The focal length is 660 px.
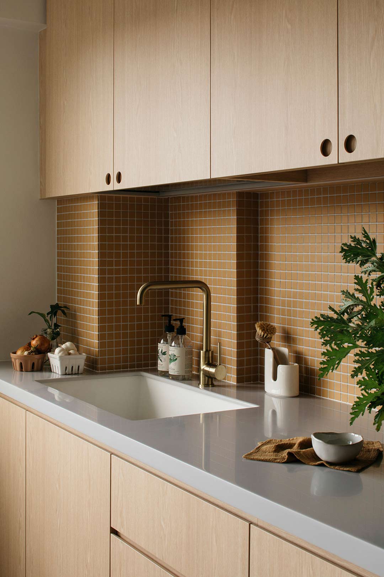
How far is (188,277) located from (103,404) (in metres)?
0.58

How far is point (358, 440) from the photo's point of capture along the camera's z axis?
1.41 m

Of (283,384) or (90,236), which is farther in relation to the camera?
(90,236)

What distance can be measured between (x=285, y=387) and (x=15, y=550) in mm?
1133

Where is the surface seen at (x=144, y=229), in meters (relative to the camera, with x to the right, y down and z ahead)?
(-0.19, -0.24, 2.65)

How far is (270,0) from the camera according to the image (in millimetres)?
1580

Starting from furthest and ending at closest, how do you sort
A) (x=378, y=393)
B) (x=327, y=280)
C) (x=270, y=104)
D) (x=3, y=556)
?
1. (x=3, y=556)
2. (x=327, y=280)
3. (x=270, y=104)
4. (x=378, y=393)

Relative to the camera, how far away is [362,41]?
1.36 meters

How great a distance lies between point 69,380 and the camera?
2424 millimetres

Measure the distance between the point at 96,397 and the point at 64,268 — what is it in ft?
2.15

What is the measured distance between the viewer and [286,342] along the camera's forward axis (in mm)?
2203

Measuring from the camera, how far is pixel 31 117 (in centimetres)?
280

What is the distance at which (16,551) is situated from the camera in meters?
2.32

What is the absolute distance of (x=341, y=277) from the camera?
6.49ft

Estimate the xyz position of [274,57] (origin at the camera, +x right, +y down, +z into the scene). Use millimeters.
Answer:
(198, -555, 1580)

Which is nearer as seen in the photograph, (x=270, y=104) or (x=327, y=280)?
(x=270, y=104)

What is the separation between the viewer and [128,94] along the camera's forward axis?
2.17 meters

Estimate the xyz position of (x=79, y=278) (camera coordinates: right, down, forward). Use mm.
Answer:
(-463, -40, 2709)

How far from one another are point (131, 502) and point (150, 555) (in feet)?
0.42

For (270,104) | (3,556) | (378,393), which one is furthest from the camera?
(3,556)

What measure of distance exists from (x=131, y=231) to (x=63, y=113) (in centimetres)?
53

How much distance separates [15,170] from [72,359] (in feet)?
2.83

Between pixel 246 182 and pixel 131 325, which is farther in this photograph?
pixel 131 325
